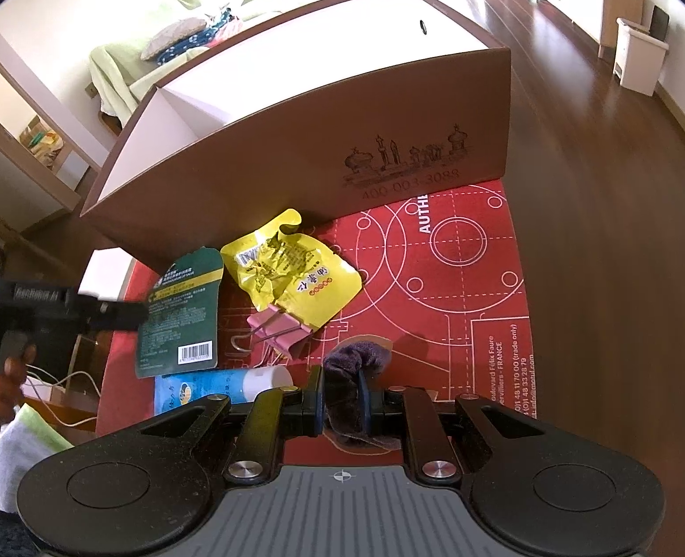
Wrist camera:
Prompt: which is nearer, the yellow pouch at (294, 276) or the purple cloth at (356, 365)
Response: The purple cloth.

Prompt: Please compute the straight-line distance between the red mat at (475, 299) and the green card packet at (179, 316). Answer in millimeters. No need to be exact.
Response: Approximately 217 mm.

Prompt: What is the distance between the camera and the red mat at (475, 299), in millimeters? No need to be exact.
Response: Approximately 206 mm.

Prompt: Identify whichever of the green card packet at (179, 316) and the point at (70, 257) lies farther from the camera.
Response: The point at (70, 257).

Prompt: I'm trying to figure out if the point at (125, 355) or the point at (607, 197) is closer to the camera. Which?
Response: The point at (125, 355).

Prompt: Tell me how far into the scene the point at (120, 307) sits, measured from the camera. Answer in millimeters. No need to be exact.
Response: Approximately 214 mm.

